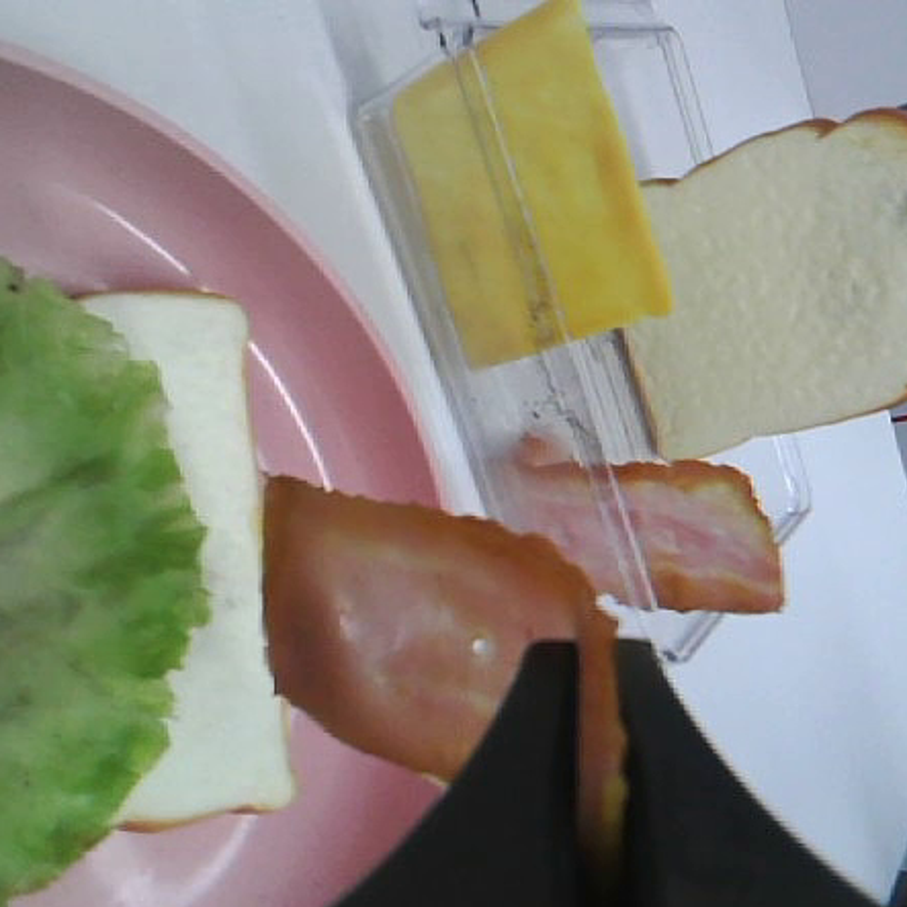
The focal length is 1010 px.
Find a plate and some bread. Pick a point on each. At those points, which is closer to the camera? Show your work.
Plate: pixel (64, 179), depth: about 20.0 cm
Bread: pixel (828, 256), depth: about 34.2 cm
Compare the depths: 20.0 < 34.2
Answer: plate
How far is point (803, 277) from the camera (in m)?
0.347
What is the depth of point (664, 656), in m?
0.293
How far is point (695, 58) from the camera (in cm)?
49.2
